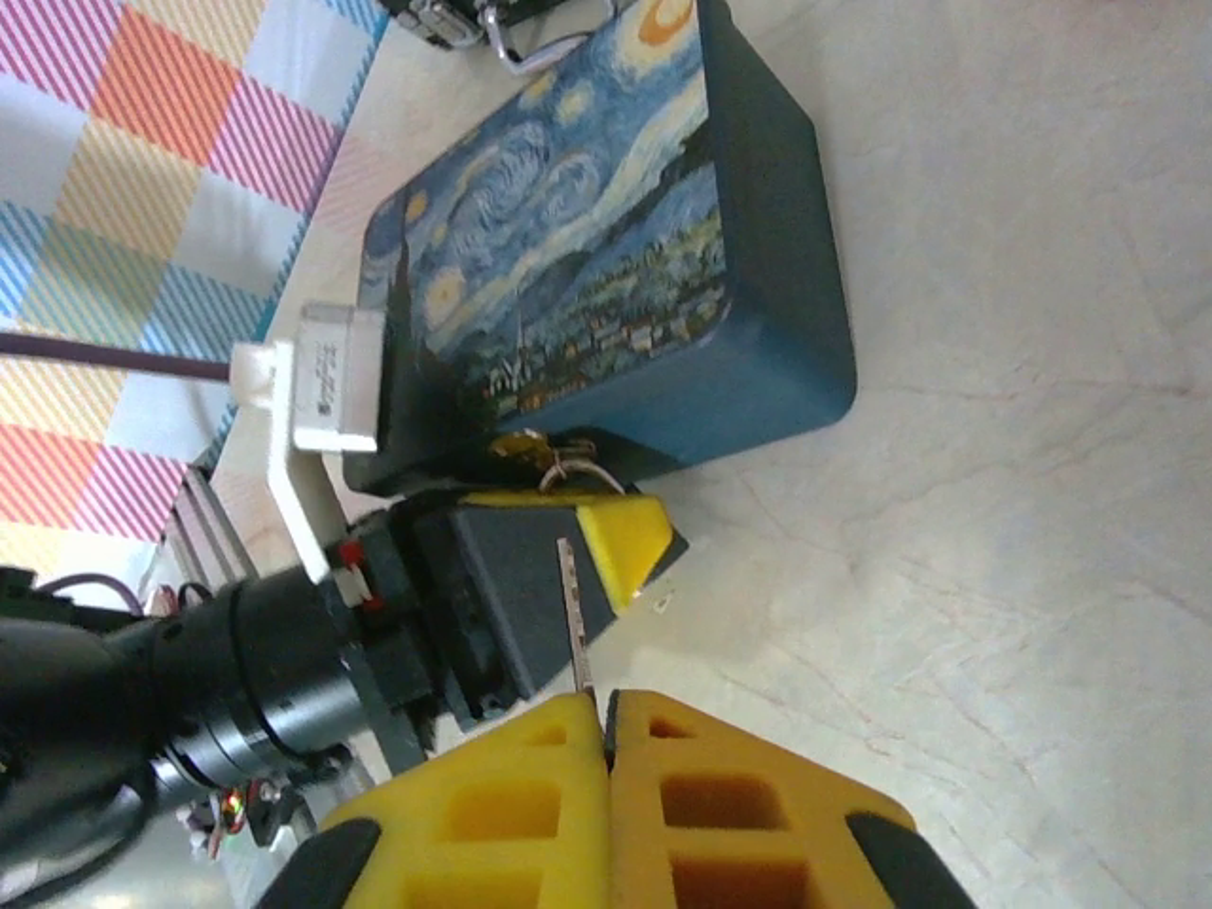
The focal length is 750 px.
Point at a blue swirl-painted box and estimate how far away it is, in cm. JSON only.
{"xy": [608, 269], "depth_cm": 20.5}
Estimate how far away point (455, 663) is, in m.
0.207
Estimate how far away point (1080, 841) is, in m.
0.164
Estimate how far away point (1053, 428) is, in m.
0.187
